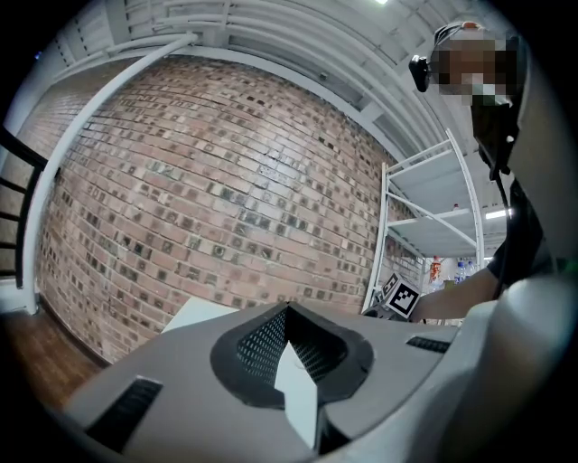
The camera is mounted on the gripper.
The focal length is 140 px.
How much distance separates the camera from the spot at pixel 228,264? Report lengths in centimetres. ~53.6cm.
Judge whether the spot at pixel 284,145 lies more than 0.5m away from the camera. Yes.
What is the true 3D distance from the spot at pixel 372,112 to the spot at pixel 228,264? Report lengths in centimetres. ~186.0cm.
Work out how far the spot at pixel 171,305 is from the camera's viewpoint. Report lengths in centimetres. ~42.1cm.
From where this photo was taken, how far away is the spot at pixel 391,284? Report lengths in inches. ~10.4in.
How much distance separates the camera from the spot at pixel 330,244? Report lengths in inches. ~28.6in.
